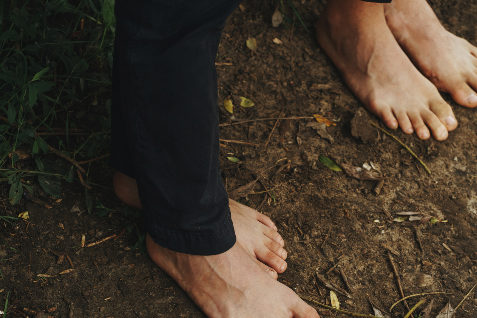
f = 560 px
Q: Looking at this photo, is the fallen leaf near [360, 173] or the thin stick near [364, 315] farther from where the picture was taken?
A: The fallen leaf.
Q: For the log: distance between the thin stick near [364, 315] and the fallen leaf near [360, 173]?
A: 20.3 cm.
